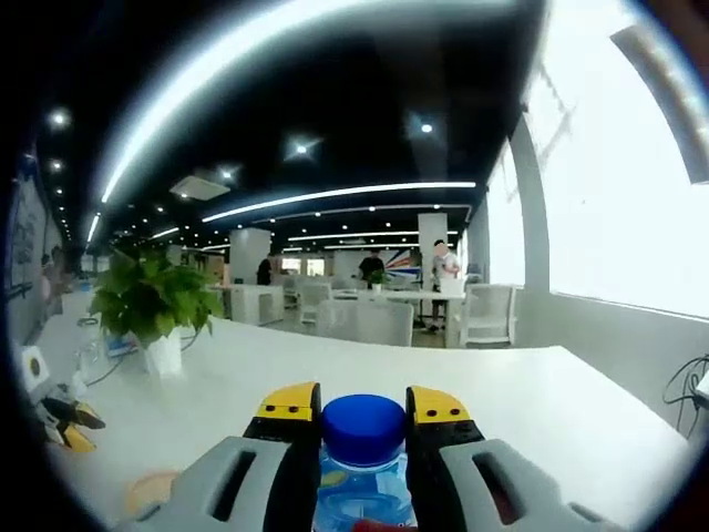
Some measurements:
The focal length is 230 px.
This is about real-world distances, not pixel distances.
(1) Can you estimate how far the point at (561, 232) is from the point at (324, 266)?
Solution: 4.310 metres
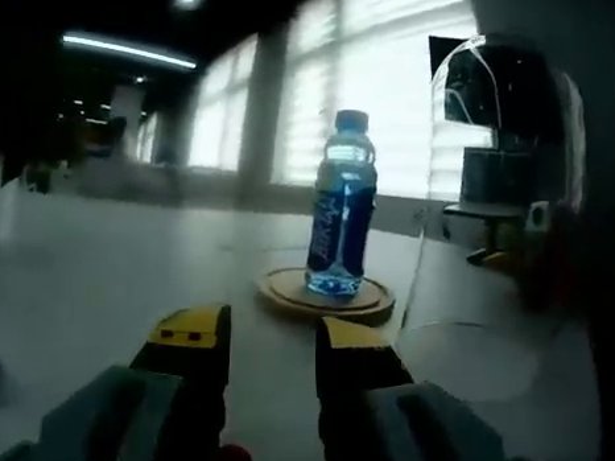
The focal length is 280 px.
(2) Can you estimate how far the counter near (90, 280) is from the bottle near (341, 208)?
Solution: 0.289 metres
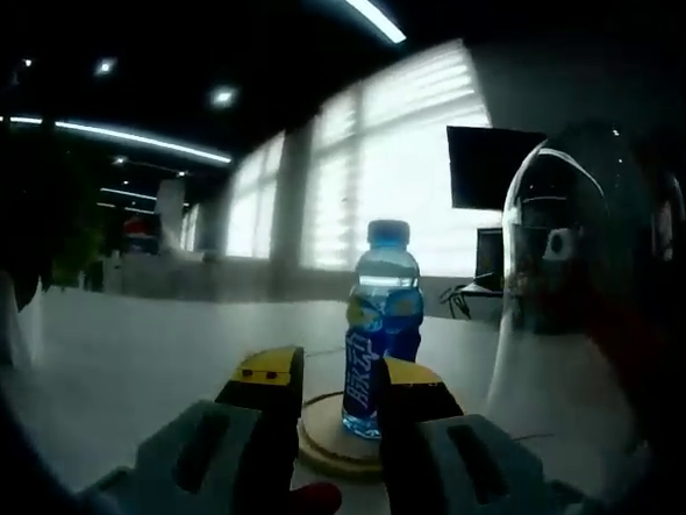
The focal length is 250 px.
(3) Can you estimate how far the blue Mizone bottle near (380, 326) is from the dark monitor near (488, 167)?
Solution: 0.947 metres
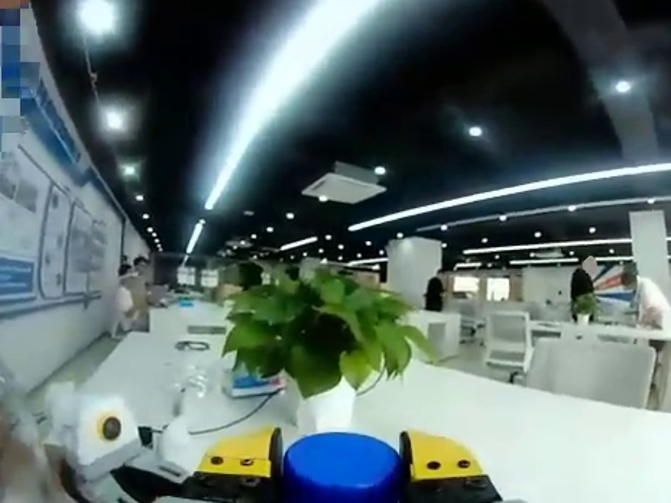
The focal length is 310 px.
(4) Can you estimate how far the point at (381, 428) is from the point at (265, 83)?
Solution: 2.689 metres
